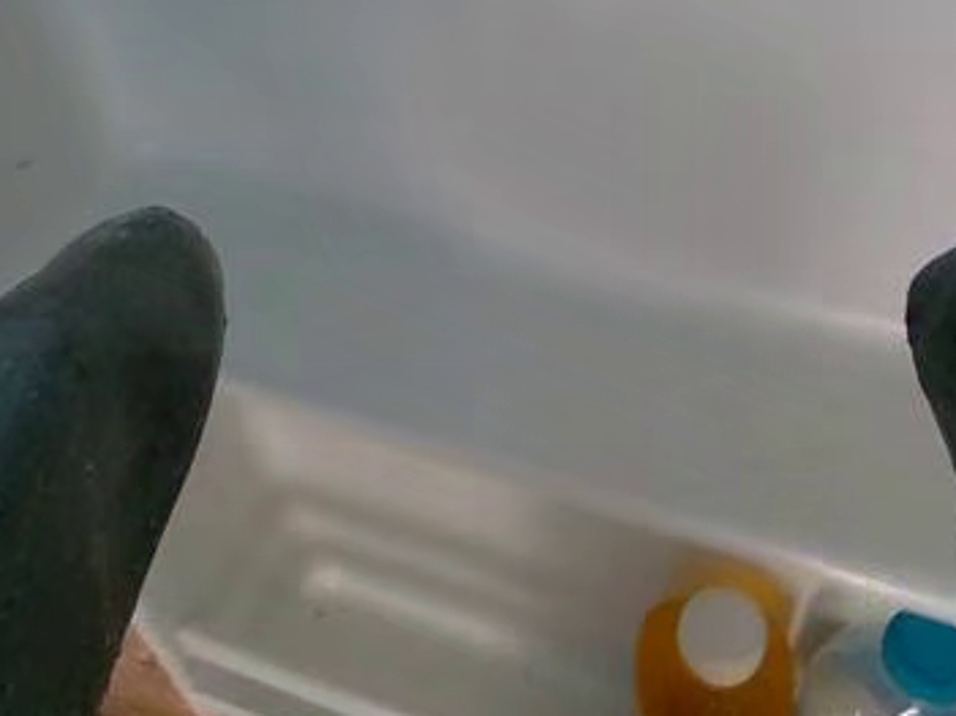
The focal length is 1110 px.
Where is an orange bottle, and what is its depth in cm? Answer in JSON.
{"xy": [712, 695], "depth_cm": 40.1}
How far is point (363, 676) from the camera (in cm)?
49.4
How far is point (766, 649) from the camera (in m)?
0.398
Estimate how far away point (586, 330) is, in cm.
30.3
